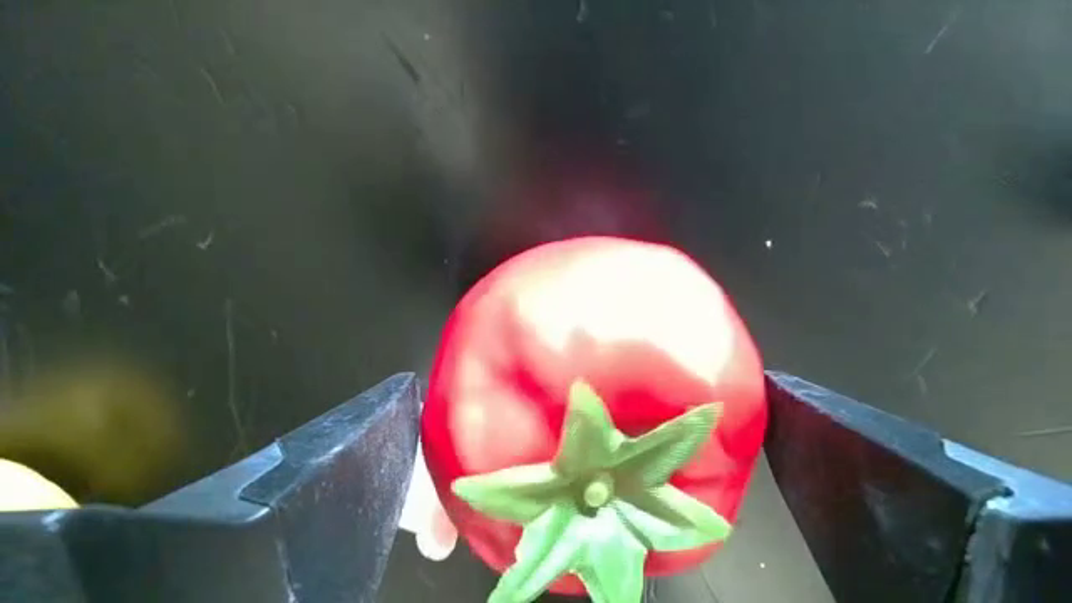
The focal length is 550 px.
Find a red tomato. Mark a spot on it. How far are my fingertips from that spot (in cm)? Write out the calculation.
Where the fingertips would meet: at (597, 396), depth ≈ 10.9 cm
Red tomato: at (590, 459), depth ≈ 8.9 cm
Ahead = object depth − fingertip depth = 8.9 − 10.9 = -2.0 cm
Right of the fingertips ≈ -0.3 cm
Down from the fingertips ≈ 0.7 cm
Total distance = √(ahead² + right² + down²) = √((-2.0)² + (-0.3)² + 0.7²) = 2.1 cm
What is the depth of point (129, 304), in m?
0.14
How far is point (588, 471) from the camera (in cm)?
9.0
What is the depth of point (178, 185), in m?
0.13
